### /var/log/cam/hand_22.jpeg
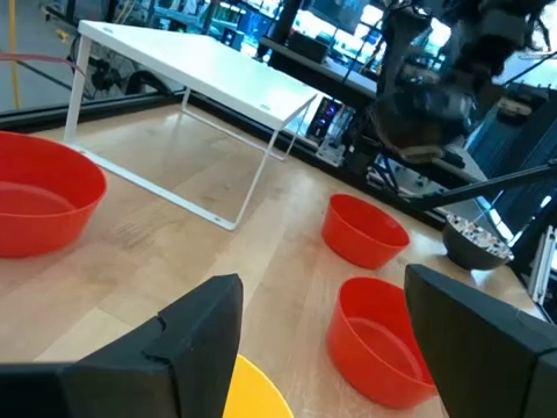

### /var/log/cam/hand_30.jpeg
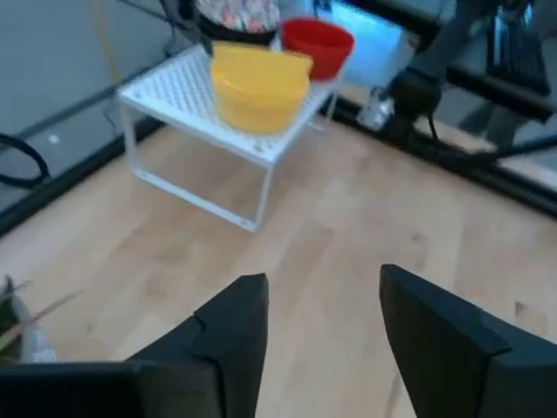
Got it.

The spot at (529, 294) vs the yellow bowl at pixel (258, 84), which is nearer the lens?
yellow bowl at pixel (258, 84)

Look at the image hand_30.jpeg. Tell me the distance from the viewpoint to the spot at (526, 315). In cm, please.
53.6

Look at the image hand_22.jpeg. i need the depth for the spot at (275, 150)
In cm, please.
73.8

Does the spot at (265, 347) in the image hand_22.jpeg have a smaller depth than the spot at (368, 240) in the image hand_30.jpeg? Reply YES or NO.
YES

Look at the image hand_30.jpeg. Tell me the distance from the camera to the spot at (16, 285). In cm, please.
42.0

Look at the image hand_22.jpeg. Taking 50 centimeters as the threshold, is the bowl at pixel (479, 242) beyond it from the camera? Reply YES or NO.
YES

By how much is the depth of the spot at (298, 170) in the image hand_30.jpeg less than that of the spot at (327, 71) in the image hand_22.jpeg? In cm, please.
46.7

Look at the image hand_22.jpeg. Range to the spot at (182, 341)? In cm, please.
6.4

